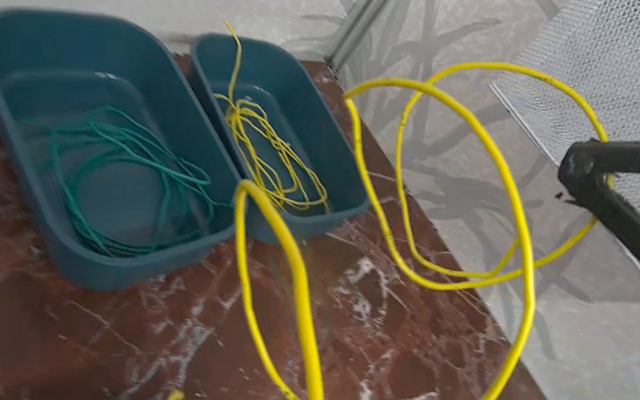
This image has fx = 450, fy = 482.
How far is it from point 32,109 over to point 465,3?
Options: 35 cm | 58 cm
58 cm
When you look at this photo, can you tell me which of the two, point 57,158 or point 465,3, is positioned farther away from the camera that took it?
Options: point 465,3 | point 57,158
point 465,3
In this picture, how far from the camera is point 631,379?
Options: 61 cm | 38 cm
61 cm
Does point 41,159 or point 82,340 sit farther from the camera?
Options: point 41,159 | point 82,340
point 41,159
What is the distance between the camera and point 340,275?
Options: 52 cm | 105 cm | 213 cm | 26 cm
52 cm
What's the 3D distance point 41,159 to point 82,340?
Options: 4 cm | 6 cm | 10 cm | 16 cm
16 cm
In three-dimensional space, how far apart are point 57,158 and point 631,379?
Options: 73 cm | 37 cm | 141 cm | 19 cm
73 cm
the depth at point 32,109?
Options: 74 cm | 41 cm
41 cm
